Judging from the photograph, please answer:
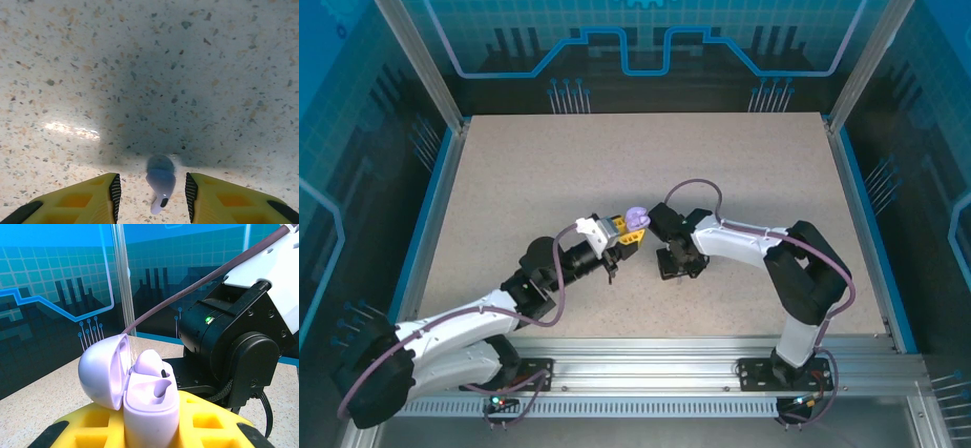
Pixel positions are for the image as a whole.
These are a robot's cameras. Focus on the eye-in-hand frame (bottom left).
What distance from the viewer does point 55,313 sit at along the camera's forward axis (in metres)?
0.62

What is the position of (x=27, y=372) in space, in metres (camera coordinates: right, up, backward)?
(-0.388, -0.116, -0.573)

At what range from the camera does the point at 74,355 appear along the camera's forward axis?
0.71 m

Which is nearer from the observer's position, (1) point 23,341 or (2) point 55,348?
(1) point 23,341

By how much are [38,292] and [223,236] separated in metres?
0.62

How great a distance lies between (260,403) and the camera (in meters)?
0.42

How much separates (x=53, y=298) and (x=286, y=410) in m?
0.72

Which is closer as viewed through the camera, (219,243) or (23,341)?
(23,341)

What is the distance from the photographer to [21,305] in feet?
1.75

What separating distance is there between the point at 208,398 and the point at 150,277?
71.9 centimetres

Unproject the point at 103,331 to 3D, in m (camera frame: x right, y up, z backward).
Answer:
(-0.208, 0.021, -0.815)

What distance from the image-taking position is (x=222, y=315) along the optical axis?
0.13m

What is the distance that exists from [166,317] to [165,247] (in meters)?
0.29

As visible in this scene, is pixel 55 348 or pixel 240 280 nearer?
pixel 240 280

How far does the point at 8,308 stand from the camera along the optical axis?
51.1 centimetres

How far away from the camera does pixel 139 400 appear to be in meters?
0.06

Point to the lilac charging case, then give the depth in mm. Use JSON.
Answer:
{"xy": [149, 400], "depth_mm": 66}

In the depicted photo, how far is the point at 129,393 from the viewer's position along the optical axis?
6.7 centimetres
